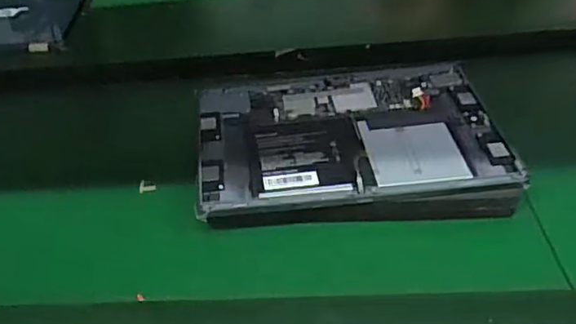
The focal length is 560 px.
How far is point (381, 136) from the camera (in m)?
0.48
